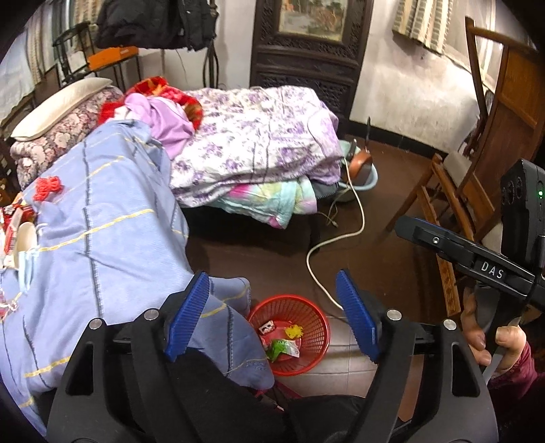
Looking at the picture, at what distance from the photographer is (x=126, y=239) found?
8.06 inches

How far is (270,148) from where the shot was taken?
19.55 inches

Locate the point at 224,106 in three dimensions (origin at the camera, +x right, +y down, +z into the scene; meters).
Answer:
(-0.219, -0.496, 0.826)

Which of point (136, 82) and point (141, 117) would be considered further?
point (136, 82)

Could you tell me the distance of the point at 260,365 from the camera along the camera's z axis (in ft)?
1.08

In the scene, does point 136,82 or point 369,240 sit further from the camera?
point 136,82

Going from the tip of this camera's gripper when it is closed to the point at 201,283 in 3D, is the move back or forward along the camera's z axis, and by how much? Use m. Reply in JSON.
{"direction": "back", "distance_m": 0.027}

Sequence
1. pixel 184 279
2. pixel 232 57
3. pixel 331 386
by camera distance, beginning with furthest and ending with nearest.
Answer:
pixel 232 57 > pixel 331 386 > pixel 184 279

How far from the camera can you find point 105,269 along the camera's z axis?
0.18m

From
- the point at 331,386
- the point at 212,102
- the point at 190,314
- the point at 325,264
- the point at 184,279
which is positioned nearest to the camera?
the point at 190,314

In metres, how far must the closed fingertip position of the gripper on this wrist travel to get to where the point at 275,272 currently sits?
0.62

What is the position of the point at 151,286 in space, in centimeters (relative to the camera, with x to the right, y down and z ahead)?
(-12.3, 7.0, 17.8)

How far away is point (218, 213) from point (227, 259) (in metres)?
0.22

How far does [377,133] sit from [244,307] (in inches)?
61.16

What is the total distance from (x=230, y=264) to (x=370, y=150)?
48.92 inches

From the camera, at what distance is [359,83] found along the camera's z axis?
1.13m

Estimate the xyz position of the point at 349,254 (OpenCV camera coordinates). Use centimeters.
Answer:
(30.6, 14.9, 80.1)

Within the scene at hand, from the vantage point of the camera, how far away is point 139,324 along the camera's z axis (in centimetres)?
6.3

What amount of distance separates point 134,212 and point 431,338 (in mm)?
304

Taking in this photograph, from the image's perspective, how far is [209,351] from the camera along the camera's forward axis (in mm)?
229

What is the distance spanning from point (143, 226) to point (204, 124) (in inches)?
26.93

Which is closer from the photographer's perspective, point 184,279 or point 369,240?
point 184,279

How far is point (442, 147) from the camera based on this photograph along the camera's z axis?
4.300 feet

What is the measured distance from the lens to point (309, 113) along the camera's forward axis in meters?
0.50

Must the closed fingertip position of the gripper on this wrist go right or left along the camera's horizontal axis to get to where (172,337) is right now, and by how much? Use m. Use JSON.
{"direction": "left", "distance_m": 0.038}

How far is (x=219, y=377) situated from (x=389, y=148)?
5.680ft

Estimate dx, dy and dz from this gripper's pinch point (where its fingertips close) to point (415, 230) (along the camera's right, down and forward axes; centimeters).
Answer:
(11.0, -2.5, 0.5)
